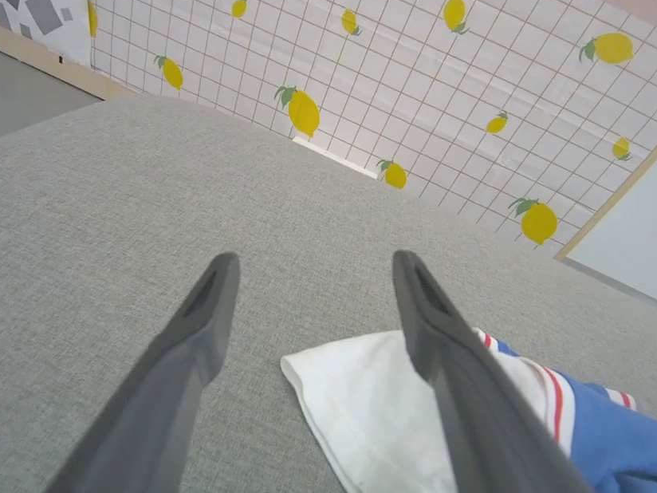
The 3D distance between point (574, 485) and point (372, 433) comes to 14.2cm.
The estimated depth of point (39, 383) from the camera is 15.1cm.
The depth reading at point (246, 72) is 85.0cm.
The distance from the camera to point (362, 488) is 16.6cm.
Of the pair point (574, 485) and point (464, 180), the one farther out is point (464, 180).
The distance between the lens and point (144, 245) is 22.2cm.
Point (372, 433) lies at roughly 18.5cm from the camera.
